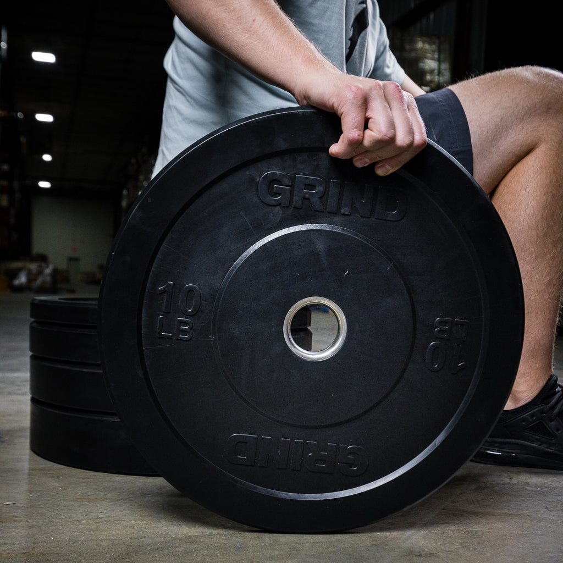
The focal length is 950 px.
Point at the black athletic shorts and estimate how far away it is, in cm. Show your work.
Position in the image: (447, 123)
Edge pixels: (430, 92), (472, 173)
Size in pixels = √((472 − 430)² + (173 − 92)²) = 91 px
Real size ≈ 11.2 cm
Depth = focal length × real size / size in pixels = 950 × 11.2 / 91 = 116.9 cm
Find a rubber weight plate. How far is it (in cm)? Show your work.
Position in the image: (244, 307)
Edge pixels: (102, 297), (518, 354)
Size in pixels = √((518 − 102)² + (354 − 297)²) = 420 px
Real size ≈ 43.8 cm
Depth = focal length × real size / size in pixels = 950 × 43.8 / 420 = 99.1 cm
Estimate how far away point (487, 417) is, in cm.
100.1
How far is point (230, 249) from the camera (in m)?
0.991
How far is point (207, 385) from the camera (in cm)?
99.4
